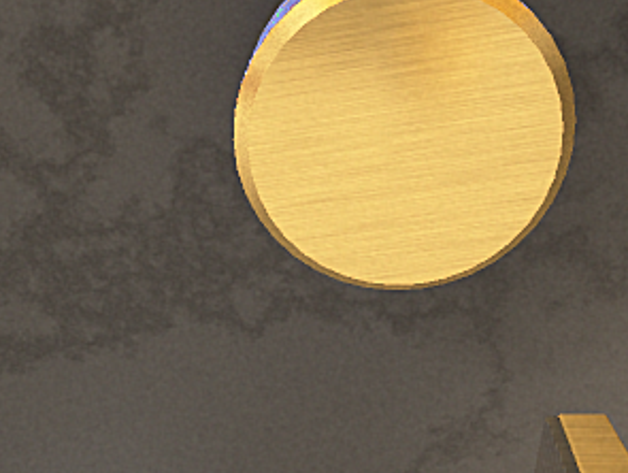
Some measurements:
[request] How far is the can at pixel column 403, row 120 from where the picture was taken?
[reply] 18.9 cm
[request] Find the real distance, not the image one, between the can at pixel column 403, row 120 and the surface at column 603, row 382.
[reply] 13.4 cm
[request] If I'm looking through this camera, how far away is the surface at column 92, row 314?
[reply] 25.8 cm
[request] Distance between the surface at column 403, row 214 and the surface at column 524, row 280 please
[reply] 6.8 cm
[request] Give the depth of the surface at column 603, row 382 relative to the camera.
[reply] 26.5 cm
